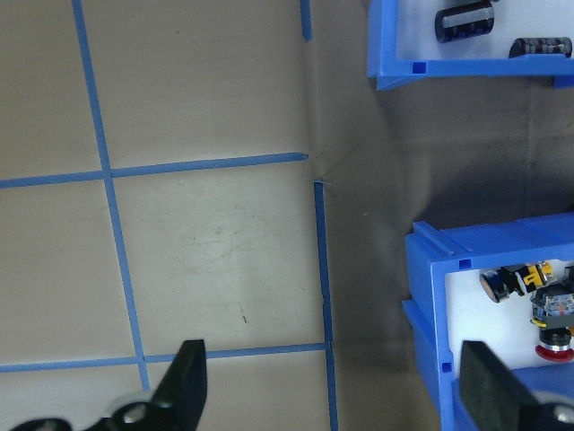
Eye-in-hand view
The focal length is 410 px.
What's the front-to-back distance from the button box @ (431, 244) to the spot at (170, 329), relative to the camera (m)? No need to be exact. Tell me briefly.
By about 0.11 m.
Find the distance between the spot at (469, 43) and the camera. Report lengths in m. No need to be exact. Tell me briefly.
Roughly 0.43 m from the viewpoint.
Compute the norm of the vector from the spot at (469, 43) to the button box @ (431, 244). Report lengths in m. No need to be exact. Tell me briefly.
My estimate is 0.21 m.
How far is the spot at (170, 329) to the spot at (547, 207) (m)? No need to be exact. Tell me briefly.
They're about 0.47 m apart.
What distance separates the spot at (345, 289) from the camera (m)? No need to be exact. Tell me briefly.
The depth is 0.50 m.
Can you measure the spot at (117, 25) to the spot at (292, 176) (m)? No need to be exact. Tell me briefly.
Around 0.25 m.
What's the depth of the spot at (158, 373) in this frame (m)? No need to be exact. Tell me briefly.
Somewhere near 0.53 m.
